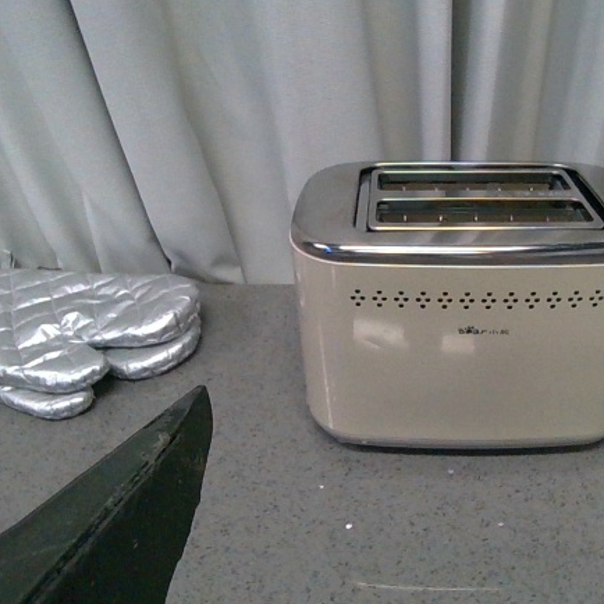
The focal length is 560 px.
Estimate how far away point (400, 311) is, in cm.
34.0
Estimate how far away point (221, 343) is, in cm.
53.6
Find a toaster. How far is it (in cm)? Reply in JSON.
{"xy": [478, 298], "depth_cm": 33.4}
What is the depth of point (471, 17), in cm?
50.2
